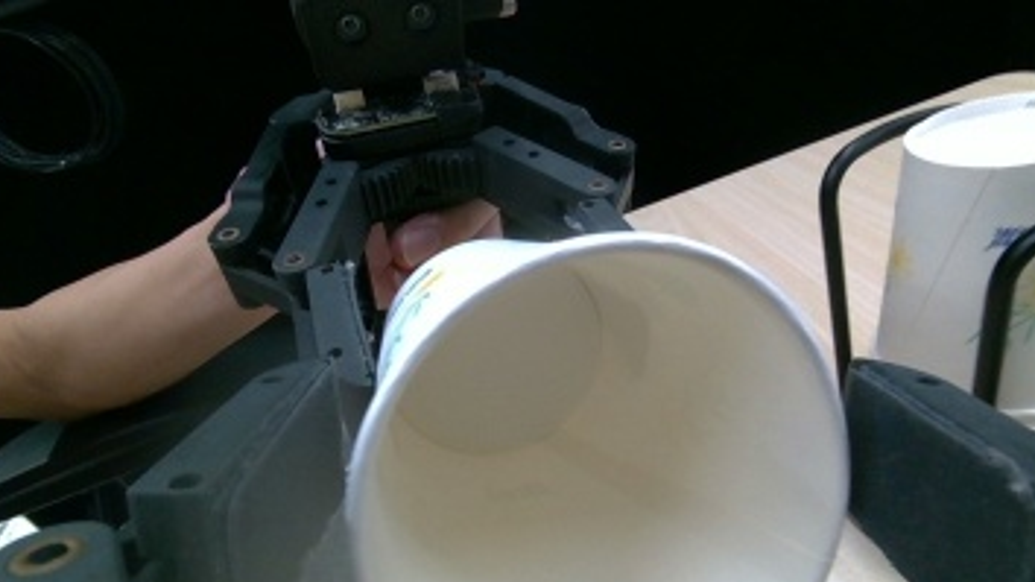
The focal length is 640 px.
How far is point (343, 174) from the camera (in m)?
0.172
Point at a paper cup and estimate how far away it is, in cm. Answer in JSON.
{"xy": [641, 361], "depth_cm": 12.6}
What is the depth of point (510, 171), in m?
0.174
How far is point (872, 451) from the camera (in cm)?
8.1
